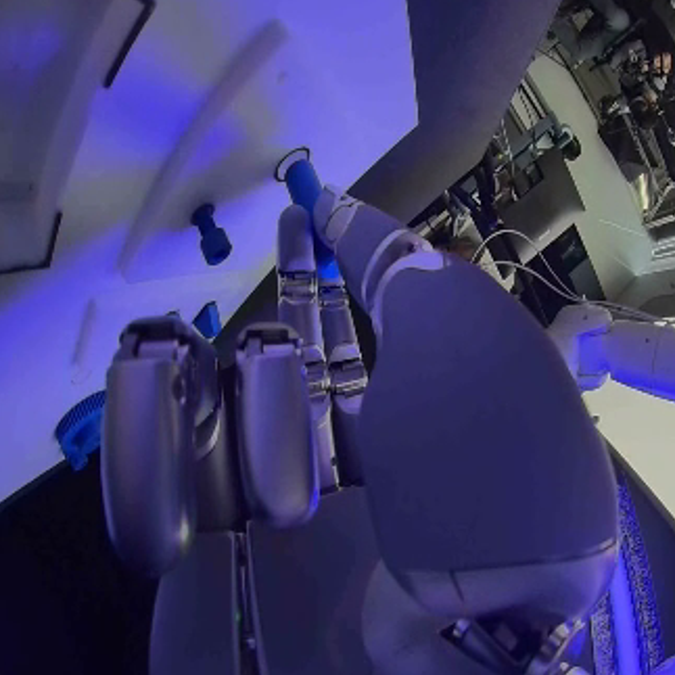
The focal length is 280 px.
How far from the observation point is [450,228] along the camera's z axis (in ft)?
4.693

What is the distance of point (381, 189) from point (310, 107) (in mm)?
190

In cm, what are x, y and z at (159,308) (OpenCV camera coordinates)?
(-11.4, -1.3, 16.2)

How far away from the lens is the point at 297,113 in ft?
0.367

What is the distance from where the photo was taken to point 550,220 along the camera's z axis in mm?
1051

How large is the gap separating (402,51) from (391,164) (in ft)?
0.439

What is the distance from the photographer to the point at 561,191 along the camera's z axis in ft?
3.209

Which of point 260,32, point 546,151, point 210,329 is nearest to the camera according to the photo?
point 260,32

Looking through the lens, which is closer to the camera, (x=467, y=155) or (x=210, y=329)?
(x=210, y=329)

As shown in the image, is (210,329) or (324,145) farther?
(210,329)

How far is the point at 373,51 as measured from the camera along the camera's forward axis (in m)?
0.106

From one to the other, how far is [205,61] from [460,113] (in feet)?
0.897

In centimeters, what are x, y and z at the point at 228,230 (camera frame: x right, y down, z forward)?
(-6.3, -4.7, 15.0)

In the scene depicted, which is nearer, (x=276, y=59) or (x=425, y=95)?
(x=276, y=59)

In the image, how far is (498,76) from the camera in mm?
201

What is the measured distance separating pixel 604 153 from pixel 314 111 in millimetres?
2974

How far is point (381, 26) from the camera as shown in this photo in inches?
3.72

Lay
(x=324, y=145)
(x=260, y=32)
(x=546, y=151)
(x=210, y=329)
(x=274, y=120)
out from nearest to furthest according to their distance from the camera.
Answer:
(x=260, y=32) < (x=274, y=120) < (x=324, y=145) < (x=210, y=329) < (x=546, y=151)

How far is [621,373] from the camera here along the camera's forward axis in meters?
0.285

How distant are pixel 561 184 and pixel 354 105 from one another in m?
1.422

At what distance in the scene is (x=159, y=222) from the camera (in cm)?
10.5

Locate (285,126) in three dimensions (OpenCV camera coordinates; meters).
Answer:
(-0.026, -0.075, 0.113)
